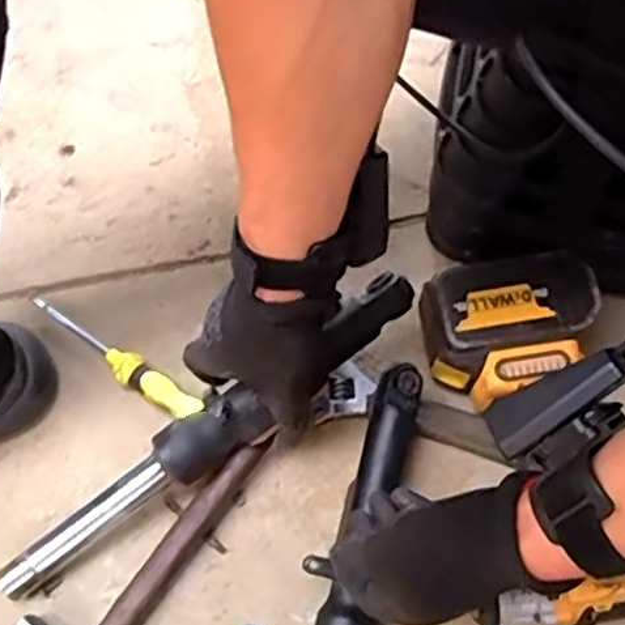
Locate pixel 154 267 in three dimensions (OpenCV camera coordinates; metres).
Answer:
(-0.133, -0.036, 0.656)

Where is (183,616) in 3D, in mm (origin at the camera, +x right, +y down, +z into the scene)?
(-95, 223, 535)

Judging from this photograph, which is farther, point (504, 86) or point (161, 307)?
point (161, 307)

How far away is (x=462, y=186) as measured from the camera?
57.3 cm

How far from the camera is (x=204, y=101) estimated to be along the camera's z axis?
718 mm

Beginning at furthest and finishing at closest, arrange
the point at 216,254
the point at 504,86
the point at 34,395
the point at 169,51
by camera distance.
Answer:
the point at 169,51
the point at 216,254
the point at 34,395
the point at 504,86

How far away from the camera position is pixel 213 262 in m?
0.656

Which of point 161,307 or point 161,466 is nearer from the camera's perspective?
point 161,466

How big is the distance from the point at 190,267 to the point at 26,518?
241mm

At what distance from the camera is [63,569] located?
0.542 m

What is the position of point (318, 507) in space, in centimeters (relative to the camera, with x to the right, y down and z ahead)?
(0.4, 15.0, 57.1)

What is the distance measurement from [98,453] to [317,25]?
0.397m

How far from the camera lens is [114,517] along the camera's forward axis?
53.8 cm

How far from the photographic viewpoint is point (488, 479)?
577 millimetres

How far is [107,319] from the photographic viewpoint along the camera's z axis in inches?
25.09

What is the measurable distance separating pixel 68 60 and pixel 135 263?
8.84 inches

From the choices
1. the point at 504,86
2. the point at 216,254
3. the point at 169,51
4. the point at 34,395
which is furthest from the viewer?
the point at 169,51

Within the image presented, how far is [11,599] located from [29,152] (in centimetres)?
38.9

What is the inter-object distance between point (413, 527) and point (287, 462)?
0.212 metres

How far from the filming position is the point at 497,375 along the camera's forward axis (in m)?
0.545

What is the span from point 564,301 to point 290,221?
0.256 m

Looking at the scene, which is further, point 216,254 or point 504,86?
point 216,254

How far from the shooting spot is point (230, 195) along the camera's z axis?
68.1 cm
